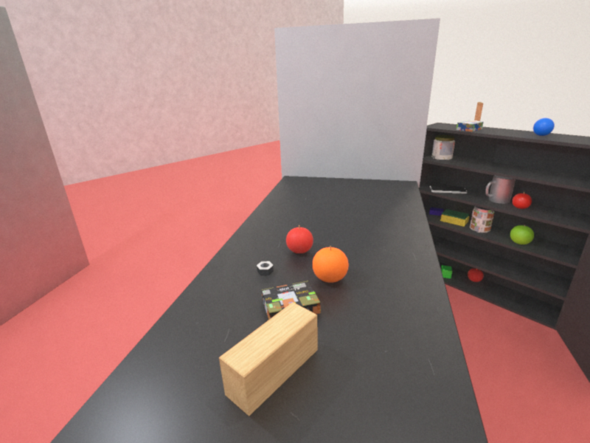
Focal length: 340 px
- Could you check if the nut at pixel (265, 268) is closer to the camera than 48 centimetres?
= Nope.
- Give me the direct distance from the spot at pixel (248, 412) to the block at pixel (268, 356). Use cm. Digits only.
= 7.7
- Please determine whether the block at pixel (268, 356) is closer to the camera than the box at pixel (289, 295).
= Yep.
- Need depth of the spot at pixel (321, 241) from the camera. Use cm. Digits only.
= 90.1
